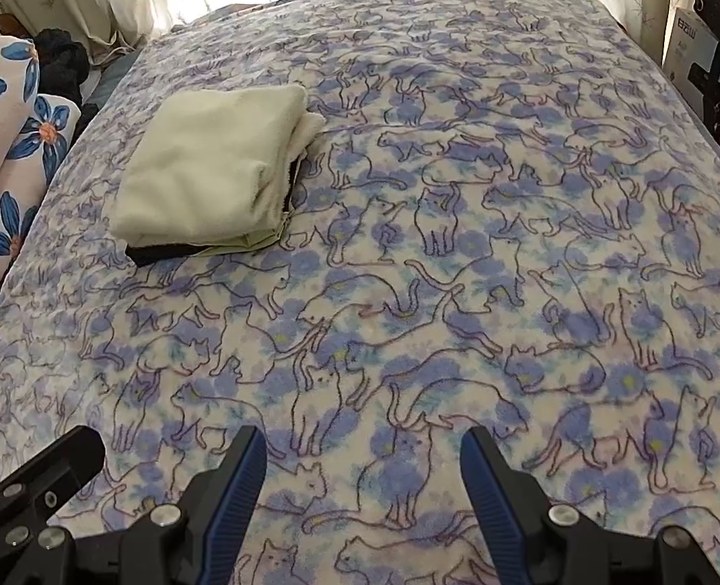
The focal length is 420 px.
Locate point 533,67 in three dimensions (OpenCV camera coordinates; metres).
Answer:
(0.326, -0.434, 0.649)

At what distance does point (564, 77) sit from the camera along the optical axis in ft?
2.031

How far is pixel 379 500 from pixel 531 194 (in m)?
0.430

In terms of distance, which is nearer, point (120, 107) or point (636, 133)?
point (636, 133)

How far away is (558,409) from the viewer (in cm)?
37.2

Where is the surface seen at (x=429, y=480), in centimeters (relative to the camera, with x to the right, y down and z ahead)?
(6.7, 17.9, 36.2)

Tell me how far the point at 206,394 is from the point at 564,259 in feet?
1.523

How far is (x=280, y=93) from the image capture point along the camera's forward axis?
573 millimetres

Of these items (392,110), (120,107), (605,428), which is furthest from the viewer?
(120,107)

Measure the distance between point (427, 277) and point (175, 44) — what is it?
119.7 cm

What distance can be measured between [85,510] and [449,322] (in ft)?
1.670

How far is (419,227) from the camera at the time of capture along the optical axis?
0.526 m

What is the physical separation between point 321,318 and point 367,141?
0.306 meters

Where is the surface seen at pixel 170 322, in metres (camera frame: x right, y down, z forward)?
(-0.261, 0.037, 0.525)

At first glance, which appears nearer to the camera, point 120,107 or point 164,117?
point 164,117

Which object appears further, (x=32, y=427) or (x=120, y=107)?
(x=120, y=107)

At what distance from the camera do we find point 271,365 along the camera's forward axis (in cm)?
46.1

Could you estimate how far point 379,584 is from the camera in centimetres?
30.5

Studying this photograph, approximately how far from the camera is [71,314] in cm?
57.7

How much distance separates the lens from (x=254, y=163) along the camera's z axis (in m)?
0.524

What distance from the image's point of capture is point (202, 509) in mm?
88

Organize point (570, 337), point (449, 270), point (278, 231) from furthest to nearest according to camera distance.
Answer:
point (278, 231) → point (449, 270) → point (570, 337)

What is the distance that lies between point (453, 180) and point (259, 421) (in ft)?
1.325
